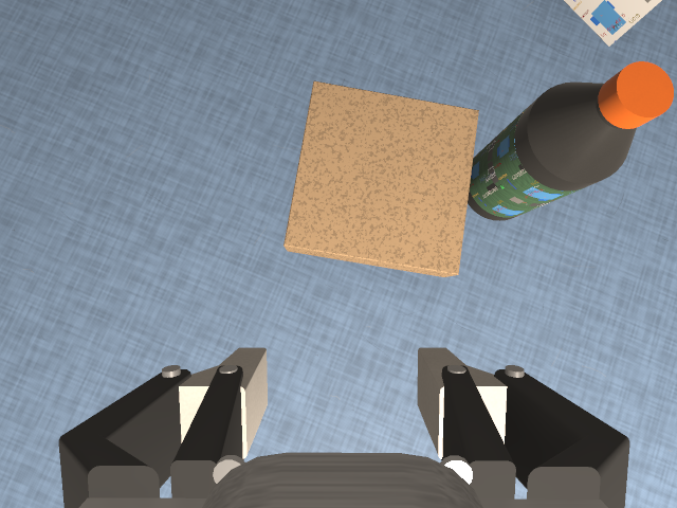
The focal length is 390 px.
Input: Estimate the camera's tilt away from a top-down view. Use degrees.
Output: 7 degrees
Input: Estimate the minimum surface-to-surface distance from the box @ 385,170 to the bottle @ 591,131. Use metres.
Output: 0.005 m
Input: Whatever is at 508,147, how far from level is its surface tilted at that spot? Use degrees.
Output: 90 degrees
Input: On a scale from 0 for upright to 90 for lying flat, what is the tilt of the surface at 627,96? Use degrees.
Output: 90 degrees
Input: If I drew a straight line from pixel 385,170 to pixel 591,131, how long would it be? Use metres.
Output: 0.144 m
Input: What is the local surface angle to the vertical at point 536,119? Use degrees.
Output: 32 degrees
